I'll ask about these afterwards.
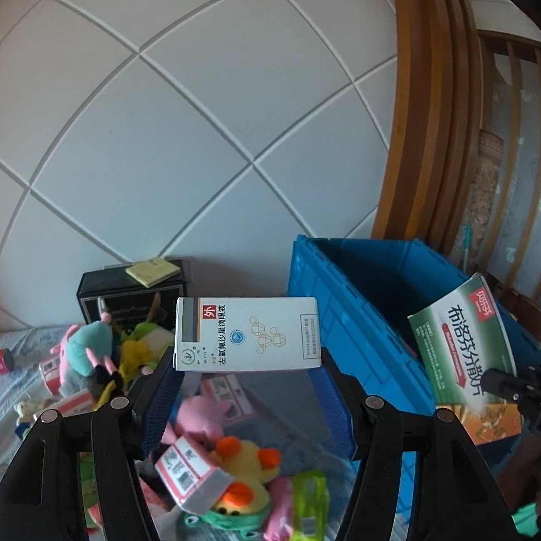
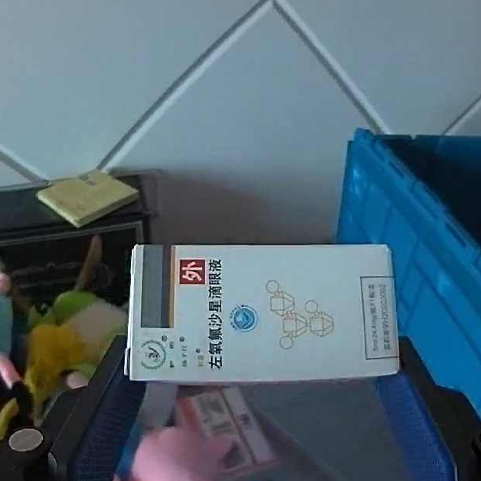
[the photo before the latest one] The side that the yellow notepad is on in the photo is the left.
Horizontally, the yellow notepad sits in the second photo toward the left.
